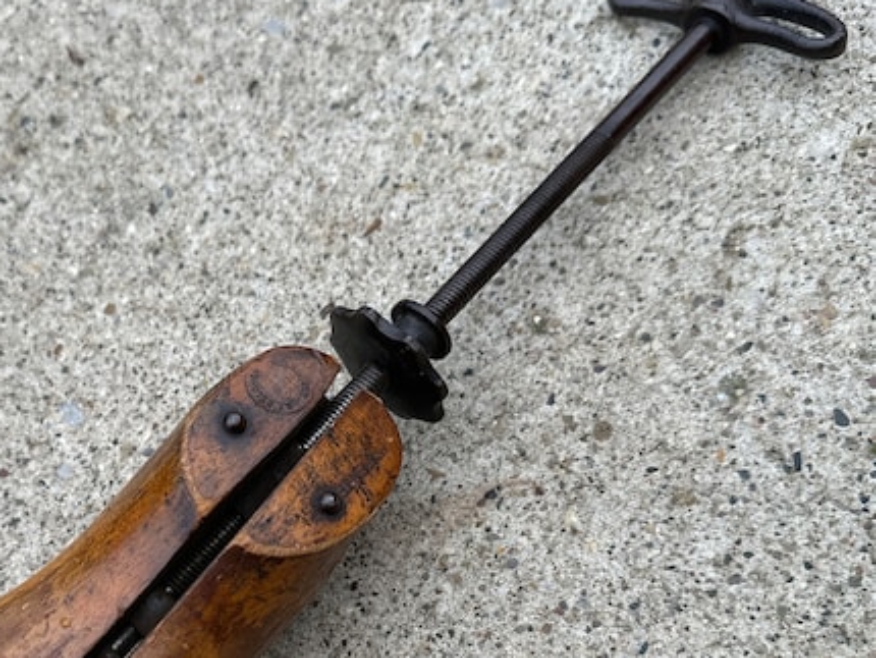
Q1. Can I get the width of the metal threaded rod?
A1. 0.4 inches

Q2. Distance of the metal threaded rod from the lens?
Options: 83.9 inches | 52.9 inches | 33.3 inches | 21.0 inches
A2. 21.0 inches

